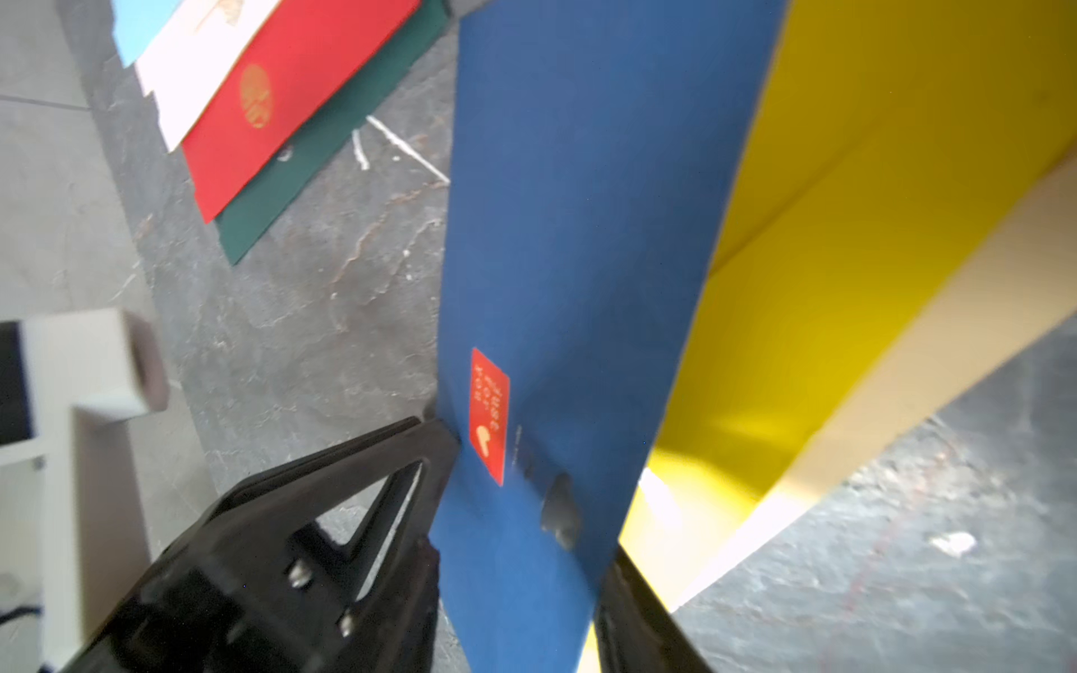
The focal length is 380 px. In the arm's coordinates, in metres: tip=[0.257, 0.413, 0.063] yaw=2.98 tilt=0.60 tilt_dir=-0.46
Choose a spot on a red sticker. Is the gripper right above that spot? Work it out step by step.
Red sticker: at (488, 416)
Going straight down, the gripper lands at: (597, 453)
Gap right in the image ≈ -0.043 m
Gap up in the image ≈ 0.004 m
Image right, in the arm's axes = (cos(yaw), sin(yaw)) = (cos(2.98), sin(2.98)) = (-0.987, 0.161)
Image up, in the arm's axes = (-sin(yaw), cos(yaw)) = (-0.161, -0.987)
Move = gap right * image right + gap up * image up = -0.043 * (-0.987, 0.161) + 0.004 * (-0.161, -0.987) = (0.042, -0.011) m
Target = tip + move = (0.257, 0.413) + (0.042, -0.011) = (0.299, 0.402) m
Length of the move = sqrt(0.042^2 + (-0.011)^2) = 0.043 m
Lined up (within 0.02 m)? 0.043 >= 0.02, so no
